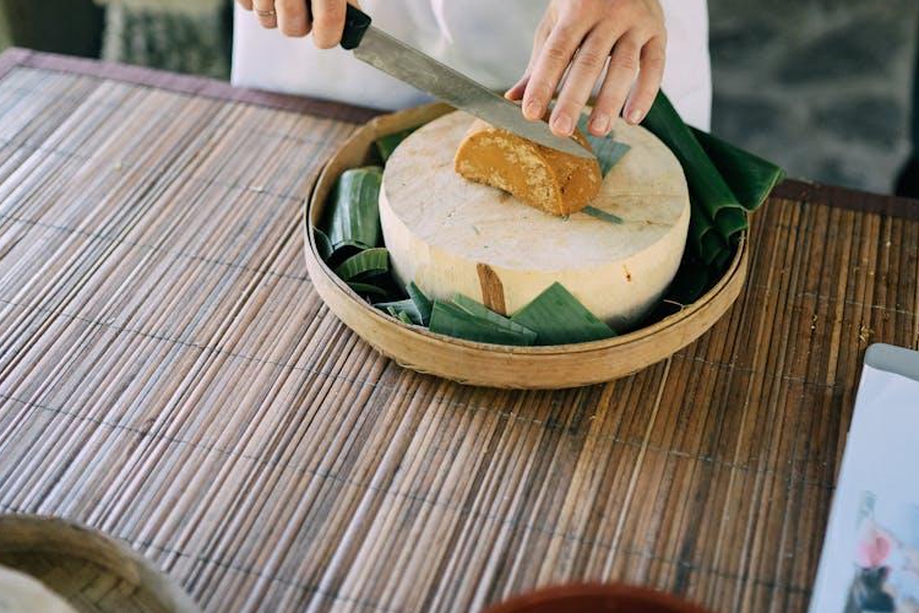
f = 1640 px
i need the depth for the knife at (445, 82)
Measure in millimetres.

1372mm

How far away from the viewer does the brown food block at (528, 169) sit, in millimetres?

1345mm

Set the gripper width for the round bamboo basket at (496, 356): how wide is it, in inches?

11.7in

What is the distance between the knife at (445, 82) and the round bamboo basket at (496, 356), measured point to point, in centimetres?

24.7cm

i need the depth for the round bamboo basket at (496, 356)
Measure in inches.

49.6in

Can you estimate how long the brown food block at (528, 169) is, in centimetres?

12.1cm

